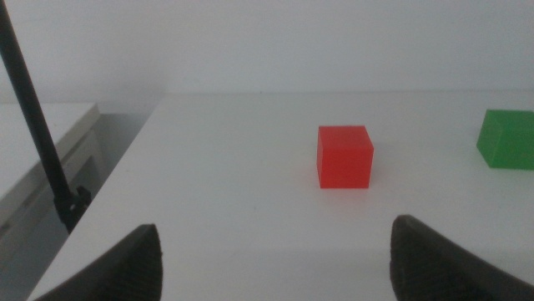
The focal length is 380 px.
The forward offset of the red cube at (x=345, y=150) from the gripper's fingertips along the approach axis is 26 cm.
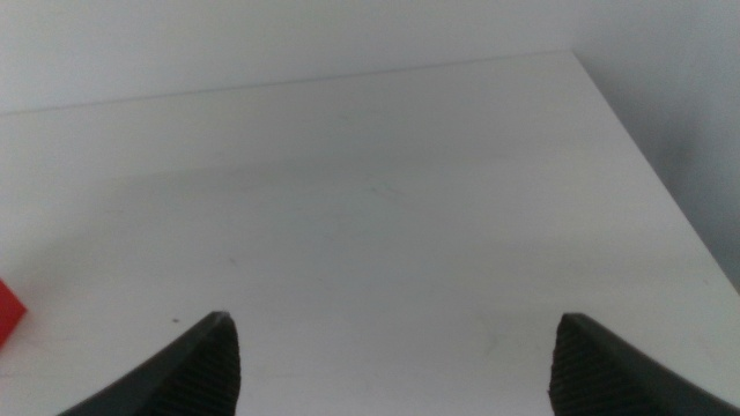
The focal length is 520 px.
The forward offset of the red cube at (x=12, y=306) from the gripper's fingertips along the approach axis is 22 cm.
